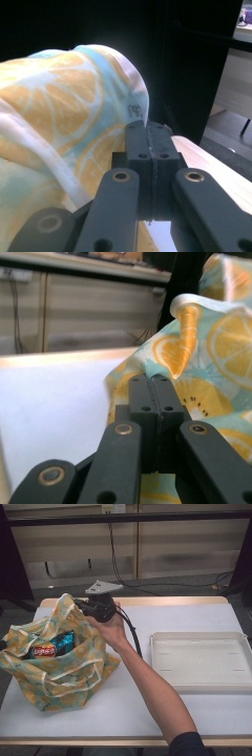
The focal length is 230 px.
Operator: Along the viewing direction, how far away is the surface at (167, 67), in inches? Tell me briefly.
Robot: Estimated at 52.0 inches.
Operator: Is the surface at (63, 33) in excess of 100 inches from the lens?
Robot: no
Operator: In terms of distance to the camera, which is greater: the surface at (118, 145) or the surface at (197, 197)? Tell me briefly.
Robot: The more distant is the surface at (118, 145).
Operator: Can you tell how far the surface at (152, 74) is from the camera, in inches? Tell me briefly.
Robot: Roughly 54.9 inches from the viewpoint.
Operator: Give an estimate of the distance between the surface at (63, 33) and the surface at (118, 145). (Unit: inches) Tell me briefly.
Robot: I get 44.8 inches.
